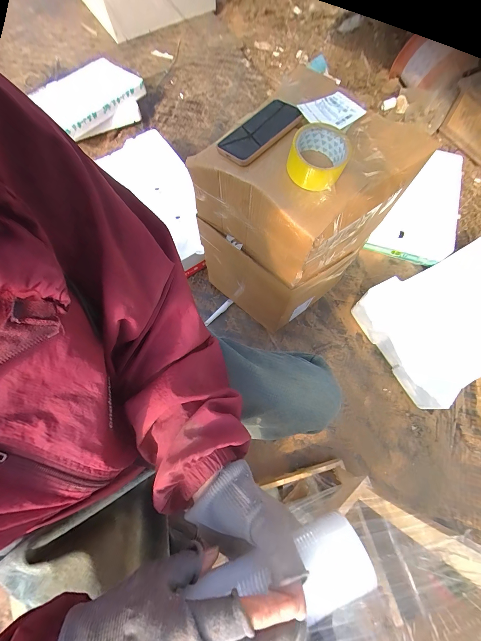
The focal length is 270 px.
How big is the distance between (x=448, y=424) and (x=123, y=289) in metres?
1.03

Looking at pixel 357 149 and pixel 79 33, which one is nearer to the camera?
pixel 357 149

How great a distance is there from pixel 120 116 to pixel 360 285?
4.259ft

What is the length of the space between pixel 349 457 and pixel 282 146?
827 mm

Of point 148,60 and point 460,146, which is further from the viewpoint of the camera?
point 148,60

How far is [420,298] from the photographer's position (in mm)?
1020

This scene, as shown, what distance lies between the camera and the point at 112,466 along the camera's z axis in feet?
0.79

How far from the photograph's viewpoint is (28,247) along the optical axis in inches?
5.62

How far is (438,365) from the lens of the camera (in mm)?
967

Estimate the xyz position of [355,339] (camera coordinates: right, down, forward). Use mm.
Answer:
(393, 65, 928)

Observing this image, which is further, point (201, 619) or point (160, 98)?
point (160, 98)

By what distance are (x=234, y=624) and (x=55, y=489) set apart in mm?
154

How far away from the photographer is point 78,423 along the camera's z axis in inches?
8.26

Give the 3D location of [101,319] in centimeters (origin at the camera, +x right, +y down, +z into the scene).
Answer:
(-11.4, -0.1, 22.3)

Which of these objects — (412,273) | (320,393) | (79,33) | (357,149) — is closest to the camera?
(320,393)

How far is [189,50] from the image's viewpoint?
152.2cm

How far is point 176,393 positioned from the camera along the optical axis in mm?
276

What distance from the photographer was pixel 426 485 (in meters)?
0.78

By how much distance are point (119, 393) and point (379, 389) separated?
82.3 centimetres

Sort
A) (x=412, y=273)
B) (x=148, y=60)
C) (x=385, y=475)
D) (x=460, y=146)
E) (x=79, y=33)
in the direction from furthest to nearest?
(x=79, y=33)
(x=148, y=60)
(x=460, y=146)
(x=412, y=273)
(x=385, y=475)

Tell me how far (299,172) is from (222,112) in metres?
1.18

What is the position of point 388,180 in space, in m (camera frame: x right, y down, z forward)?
(0.268, -0.253, 0.493)

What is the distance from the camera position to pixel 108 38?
1595mm
